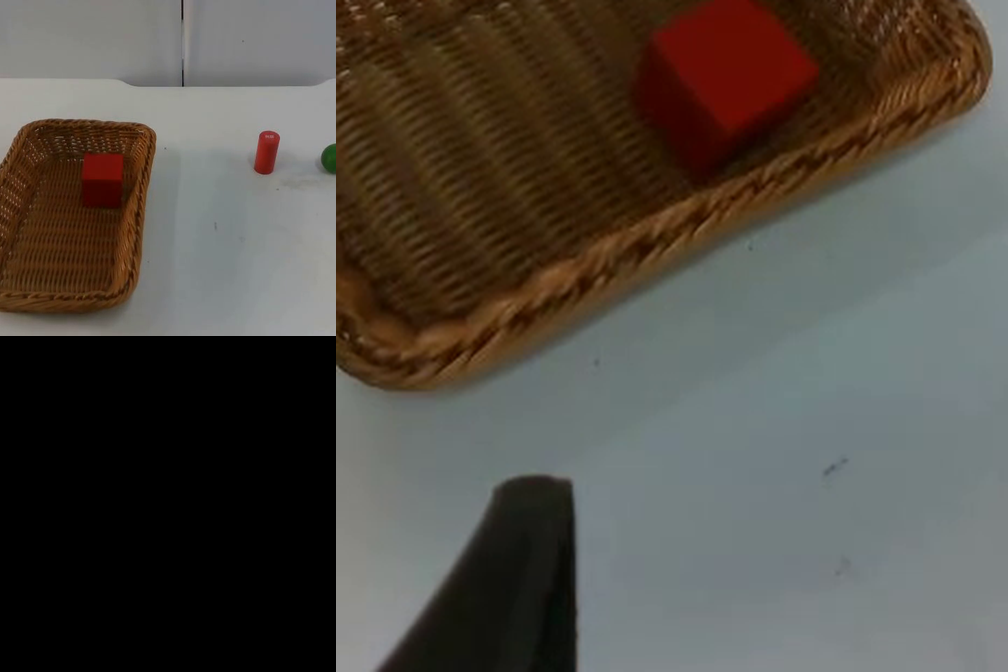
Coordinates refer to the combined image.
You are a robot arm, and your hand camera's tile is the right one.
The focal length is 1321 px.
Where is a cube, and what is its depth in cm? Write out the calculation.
Pixel: (724, 77)
Edge pixels: (656, 126), (782, 27)
Size in the image = √((782 - 656)² + (126 - 27)²) = 160 px
Real size ≈ 6.5 cm
Depth = focal length × real size / size in the image = 1321 × 6.5 / 160 = 53.7 cm
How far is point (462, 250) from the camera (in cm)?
51.9
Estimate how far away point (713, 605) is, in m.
0.48
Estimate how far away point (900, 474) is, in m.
0.51
